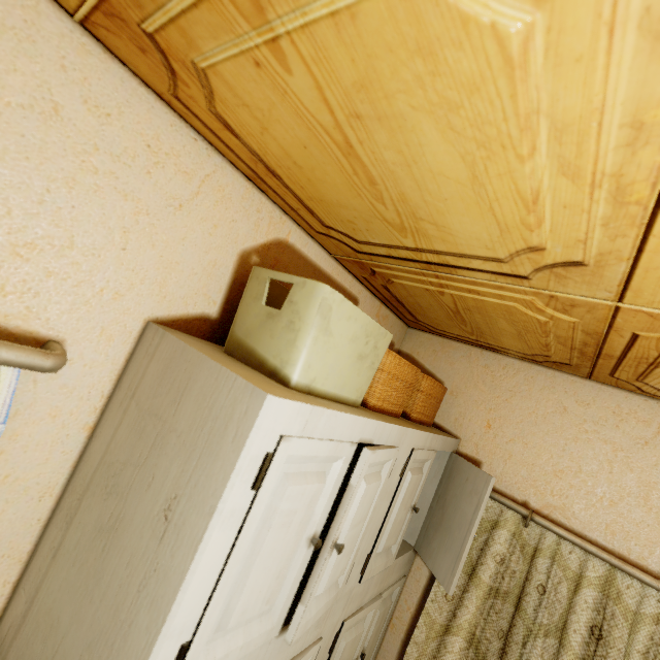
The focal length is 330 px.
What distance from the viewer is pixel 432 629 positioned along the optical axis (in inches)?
51.3

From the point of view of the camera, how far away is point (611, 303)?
2.40 feet

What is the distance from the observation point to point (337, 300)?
717mm

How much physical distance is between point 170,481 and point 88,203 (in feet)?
1.85

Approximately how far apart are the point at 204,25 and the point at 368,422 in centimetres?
78

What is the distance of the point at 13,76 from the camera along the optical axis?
1.79 ft

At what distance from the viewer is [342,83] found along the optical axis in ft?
1.54

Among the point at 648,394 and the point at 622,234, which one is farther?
the point at 648,394

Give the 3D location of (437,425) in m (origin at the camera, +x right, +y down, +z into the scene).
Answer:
(0.53, 0.47, 1.64)

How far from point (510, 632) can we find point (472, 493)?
0.51 m

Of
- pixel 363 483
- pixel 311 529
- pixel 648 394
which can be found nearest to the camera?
pixel 311 529

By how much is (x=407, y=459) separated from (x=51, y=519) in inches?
36.8

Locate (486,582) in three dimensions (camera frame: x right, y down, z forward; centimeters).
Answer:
(60, 96, 126)

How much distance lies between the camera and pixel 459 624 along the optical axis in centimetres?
126

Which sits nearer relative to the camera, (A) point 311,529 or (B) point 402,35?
(B) point 402,35

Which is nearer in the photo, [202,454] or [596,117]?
[596,117]

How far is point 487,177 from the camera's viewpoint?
0.53 m

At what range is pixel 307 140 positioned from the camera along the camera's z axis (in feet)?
2.06

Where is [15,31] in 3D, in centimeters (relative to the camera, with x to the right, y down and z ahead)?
(-51, -48, 53)

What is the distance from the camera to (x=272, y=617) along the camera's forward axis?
27.4 inches

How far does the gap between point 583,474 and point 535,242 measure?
1147mm

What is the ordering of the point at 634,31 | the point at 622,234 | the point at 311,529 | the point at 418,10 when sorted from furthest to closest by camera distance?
1. the point at 311,529
2. the point at 622,234
3. the point at 418,10
4. the point at 634,31

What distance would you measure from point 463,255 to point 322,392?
1.56ft
